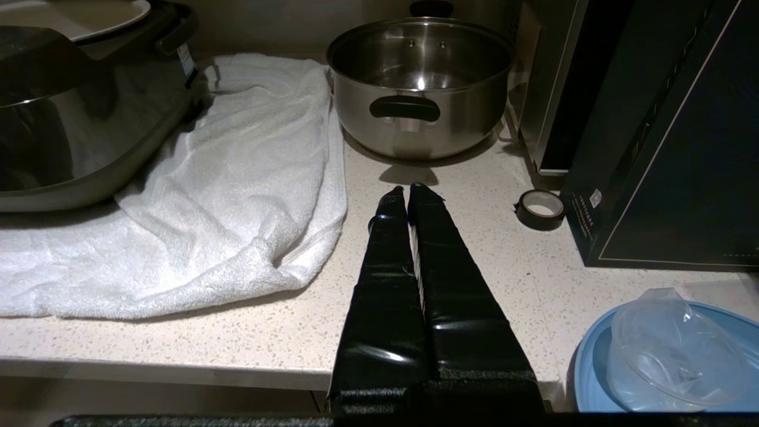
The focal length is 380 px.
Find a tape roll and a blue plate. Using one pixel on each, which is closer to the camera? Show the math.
Tape roll: at (538, 206), depth ~ 45.1 cm
Blue plate: at (594, 395), depth ~ 28.9 cm
Compare the depths: 28.9 < 45.1
Closer to the camera: blue plate
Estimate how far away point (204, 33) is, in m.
0.736
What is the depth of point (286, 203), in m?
0.457
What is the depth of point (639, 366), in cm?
29.6
